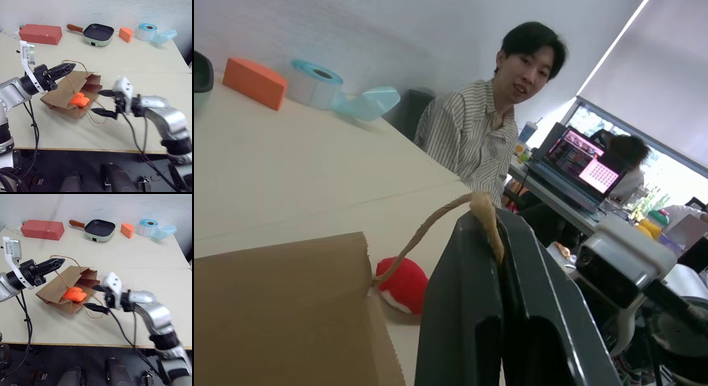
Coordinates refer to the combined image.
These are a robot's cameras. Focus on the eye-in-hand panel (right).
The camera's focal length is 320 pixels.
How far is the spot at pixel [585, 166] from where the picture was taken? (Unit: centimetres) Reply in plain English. The spot at pixel [585, 166] is at a depth of 142 centimetres.
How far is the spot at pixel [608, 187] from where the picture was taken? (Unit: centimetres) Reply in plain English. The spot at pixel [608, 187] is at a depth of 138 centimetres.
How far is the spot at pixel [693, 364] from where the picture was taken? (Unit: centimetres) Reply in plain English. The spot at pixel [693, 364] is at a depth of 24 centimetres.
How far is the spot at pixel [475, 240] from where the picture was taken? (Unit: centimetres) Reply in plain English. The spot at pixel [475, 240] is at a depth of 7 centimetres.
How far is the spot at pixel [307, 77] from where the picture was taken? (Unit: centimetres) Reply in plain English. The spot at pixel [307, 77] is at a depth of 68 centimetres.
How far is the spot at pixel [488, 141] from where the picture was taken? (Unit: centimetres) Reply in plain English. The spot at pixel [488, 141] is at a depth of 105 centimetres.
